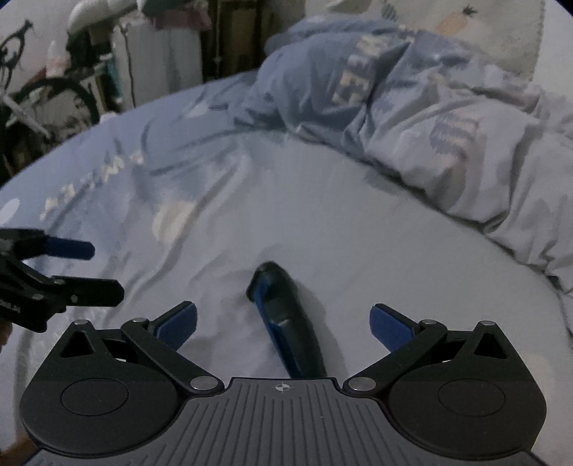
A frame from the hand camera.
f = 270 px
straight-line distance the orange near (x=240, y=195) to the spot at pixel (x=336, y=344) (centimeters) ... no orange in this image
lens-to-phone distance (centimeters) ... phone not visible
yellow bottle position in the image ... yellow bottle not found
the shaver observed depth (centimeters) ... 25.4
